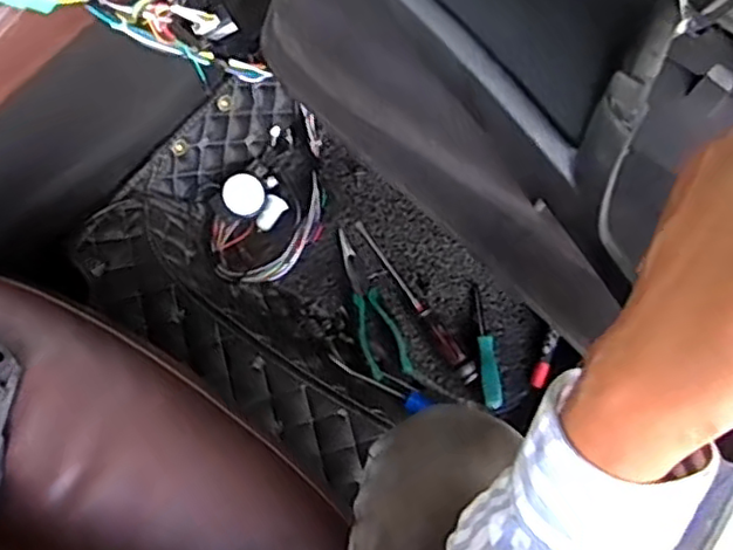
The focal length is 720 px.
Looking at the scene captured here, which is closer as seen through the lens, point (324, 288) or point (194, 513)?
point (194, 513)

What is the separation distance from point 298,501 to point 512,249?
27.1cm

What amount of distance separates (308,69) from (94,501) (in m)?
0.40

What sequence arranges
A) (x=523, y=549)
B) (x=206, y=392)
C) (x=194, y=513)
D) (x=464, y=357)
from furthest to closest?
(x=464, y=357) > (x=206, y=392) > (x=194, y=513) > (x=523, y=549)

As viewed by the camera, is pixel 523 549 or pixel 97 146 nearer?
pixel 523 549

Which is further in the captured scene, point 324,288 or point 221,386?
point 324,288

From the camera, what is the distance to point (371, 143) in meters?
0.65

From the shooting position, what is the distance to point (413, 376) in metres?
0.85

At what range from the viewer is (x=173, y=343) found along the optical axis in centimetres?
73.7

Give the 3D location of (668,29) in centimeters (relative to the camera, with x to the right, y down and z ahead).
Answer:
(12.7, -10.3, 30.3)

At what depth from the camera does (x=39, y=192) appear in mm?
757

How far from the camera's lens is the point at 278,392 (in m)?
0.73

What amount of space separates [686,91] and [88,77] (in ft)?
1.96

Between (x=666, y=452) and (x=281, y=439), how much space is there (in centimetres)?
53.2

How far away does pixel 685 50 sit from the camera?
0.60m

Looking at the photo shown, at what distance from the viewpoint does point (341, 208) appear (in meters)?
0.90

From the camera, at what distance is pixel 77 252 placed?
0.75 metres

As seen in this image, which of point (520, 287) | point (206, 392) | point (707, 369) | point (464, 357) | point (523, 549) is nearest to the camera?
point (707, 369)

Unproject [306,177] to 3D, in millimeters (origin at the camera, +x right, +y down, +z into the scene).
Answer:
(-76, -123, 907)

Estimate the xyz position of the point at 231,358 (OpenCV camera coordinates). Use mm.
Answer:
(-140, 87, 746)

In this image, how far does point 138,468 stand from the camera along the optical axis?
1.691ft

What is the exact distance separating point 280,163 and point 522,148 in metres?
0.58

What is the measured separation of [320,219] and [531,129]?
0.56 m
